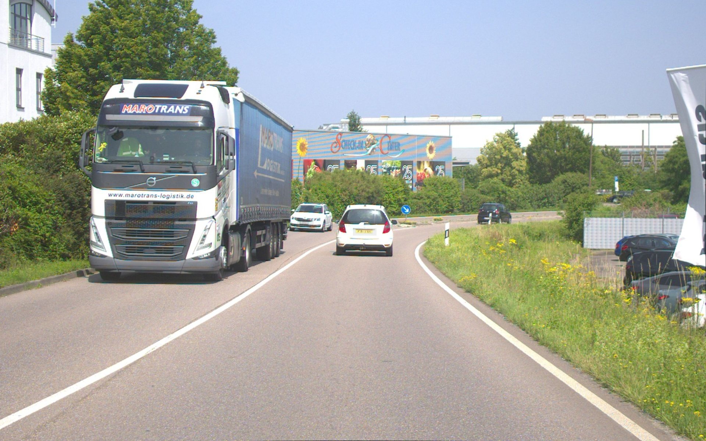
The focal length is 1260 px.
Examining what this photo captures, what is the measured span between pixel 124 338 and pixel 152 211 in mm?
9972

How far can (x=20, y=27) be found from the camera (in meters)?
67.6

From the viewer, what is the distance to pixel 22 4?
2955 inches

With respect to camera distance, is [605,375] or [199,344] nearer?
[605,375]

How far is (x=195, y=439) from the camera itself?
808cm

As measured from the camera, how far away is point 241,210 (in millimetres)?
25248

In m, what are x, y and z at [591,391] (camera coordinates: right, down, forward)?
(1.98, 1.43, 10.34)

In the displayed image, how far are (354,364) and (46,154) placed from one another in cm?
1829

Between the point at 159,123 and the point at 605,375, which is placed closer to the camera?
the point at 605,375

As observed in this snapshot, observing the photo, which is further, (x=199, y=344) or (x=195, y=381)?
(x=199, y=344)

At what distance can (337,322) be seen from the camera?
16401 millimetres

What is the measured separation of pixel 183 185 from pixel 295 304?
5.59 metres

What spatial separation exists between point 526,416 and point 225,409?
86.9 inches

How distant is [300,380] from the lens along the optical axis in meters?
10.9

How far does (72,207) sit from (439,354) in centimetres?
1630

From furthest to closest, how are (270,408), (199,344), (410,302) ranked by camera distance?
(410,302), (199,344), (270,408)

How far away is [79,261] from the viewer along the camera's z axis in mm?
26323

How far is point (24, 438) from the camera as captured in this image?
26.7ft

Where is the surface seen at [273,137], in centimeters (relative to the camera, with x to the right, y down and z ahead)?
(-190, -191, 3087)

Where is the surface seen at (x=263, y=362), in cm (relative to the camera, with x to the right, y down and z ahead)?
(-84, 141, 1218)

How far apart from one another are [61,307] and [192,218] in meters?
5.57

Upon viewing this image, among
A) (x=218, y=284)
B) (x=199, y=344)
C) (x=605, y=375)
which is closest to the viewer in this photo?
(x=605, y=375)

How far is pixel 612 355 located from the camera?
11.6 m
